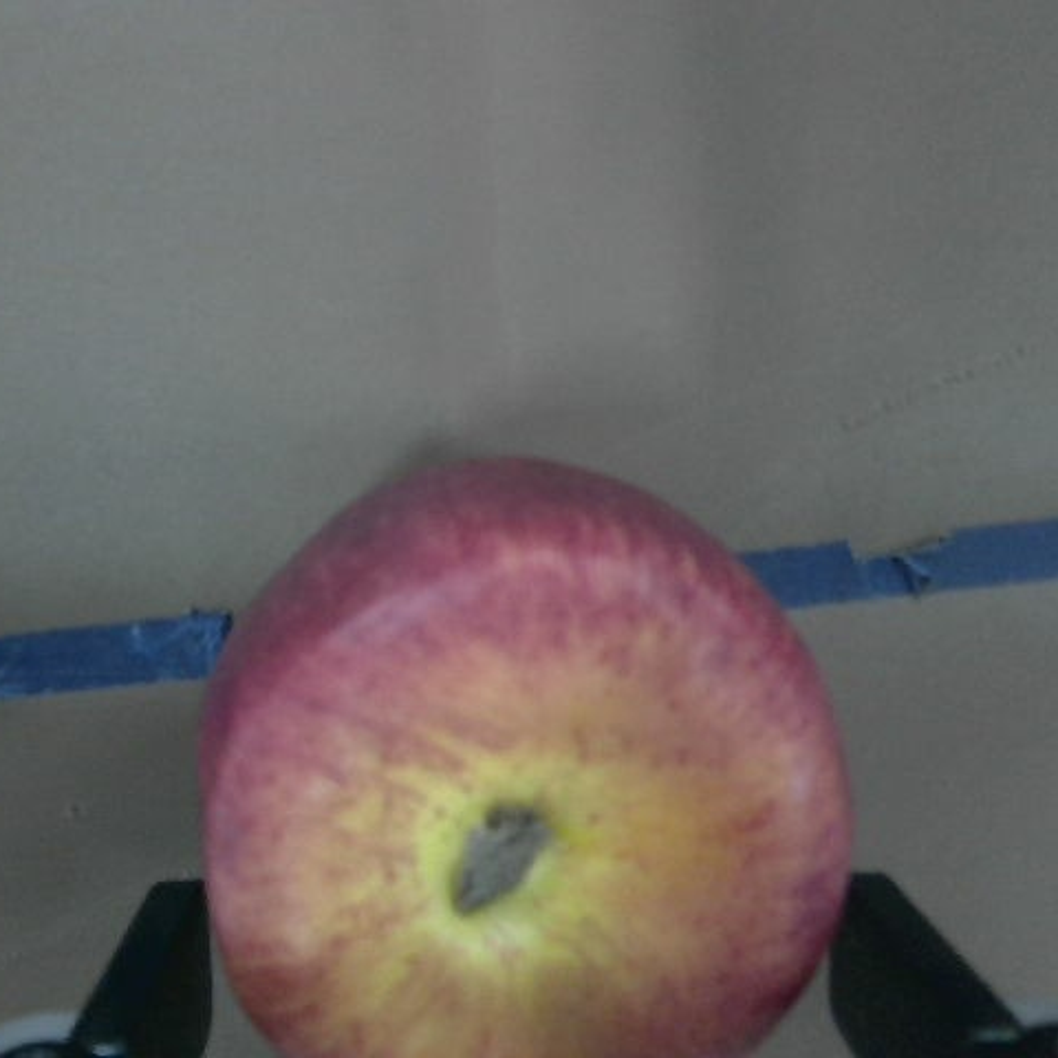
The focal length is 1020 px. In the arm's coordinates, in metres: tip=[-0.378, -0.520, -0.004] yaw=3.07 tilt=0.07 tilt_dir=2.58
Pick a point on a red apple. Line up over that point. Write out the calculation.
Red apple: at (527, 792)
Going straight down, the gripper lands at: (509, 884)
Offset right in the picture ≈ -0.005 m
Offset up in the picture ≈ 0.038 m
Picture right, in the arm's axes = (cos(yaw), sin(yaw)) = (cos(3.07), sin(3.07)) = (-0.997, 0.072)
Picture up, in the arm's axes = (-sin(yaw), cos(yaw)) = (-0.072, -0.997)
Move = offset right · picture right + offset up · picture up = -0.005 · (-0.997, 0.072) + 0.038 · (-0.072, -0.997) = (0.002, -0.038) m
Goal = tip + move = (-0.378, -0.520) + (0.002, -0.038) = (-0.376, -0.558) m
Distance to move = √(0.002² + (-0.038)²) = 0.038 m
Lined up to begin with (within 0.02 m)? 0.038 ≥ 0.02, so no
